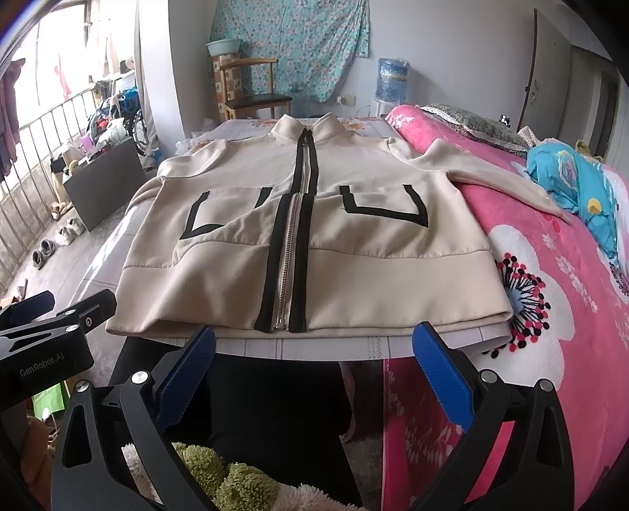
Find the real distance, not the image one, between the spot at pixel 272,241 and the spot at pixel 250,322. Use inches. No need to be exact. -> 4 inches
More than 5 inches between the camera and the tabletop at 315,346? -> Yes
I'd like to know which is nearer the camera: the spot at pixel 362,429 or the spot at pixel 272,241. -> The spot at pixel 272,241
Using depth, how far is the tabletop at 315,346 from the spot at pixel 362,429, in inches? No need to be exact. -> 19 inches
